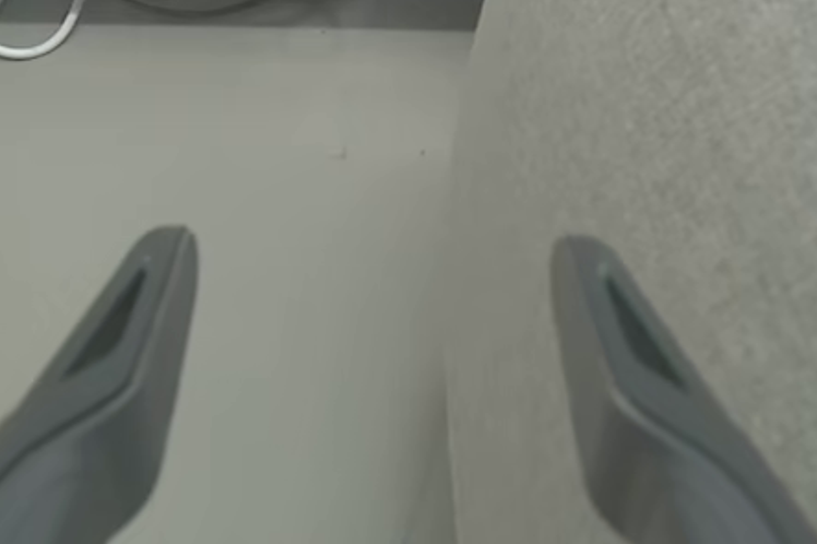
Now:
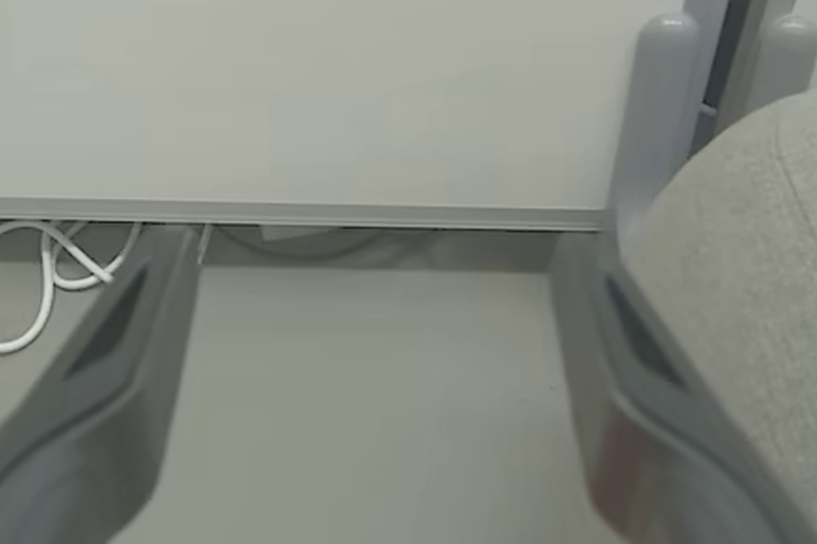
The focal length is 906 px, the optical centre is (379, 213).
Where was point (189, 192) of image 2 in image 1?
out of view
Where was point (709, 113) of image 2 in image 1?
out of view
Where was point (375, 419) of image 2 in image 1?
[266, 176]
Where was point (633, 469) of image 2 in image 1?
on the gripper
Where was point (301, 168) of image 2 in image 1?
out of view
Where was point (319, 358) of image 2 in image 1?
[208, 117]
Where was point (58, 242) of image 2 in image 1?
out of view
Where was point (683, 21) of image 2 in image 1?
out of view
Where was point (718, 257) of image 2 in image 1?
out of view
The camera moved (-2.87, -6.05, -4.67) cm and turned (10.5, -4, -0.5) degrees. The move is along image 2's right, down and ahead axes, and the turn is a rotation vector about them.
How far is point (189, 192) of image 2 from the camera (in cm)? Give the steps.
In image 1: out of view, so can't triangulate
Depth by eye ≈ 69.2 cm
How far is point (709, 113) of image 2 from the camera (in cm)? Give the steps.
In image 1: out of view, so can't triangulate
Depth by eye ≈ 64.9 cm
